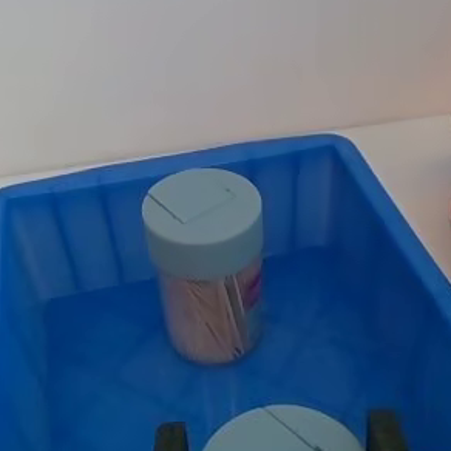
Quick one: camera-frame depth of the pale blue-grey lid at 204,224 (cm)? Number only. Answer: 23.0
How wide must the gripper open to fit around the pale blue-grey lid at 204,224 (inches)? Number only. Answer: 1.8
